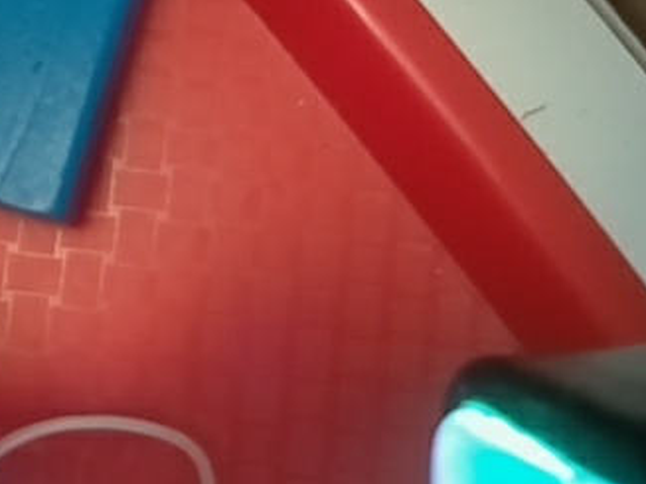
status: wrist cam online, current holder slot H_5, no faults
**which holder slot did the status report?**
The status reported holder slot H_5.

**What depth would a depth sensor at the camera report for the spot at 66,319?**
10.8 centimetres

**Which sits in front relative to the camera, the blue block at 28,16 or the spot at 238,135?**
The blue block at 28,16

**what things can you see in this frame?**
A blue object, a red surface with a raised red rim, a pale curved band, a pale surface outside the rim, and a dark-edged part with a bright teal face.

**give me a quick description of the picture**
It's a slightly blurry close-up looking down into something red with a raised rim, with other objects partly in view around the edges.

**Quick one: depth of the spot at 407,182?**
12.1 centimetres

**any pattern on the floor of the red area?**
Yes, it has an interlocking brick-like pattern of small rectangles.

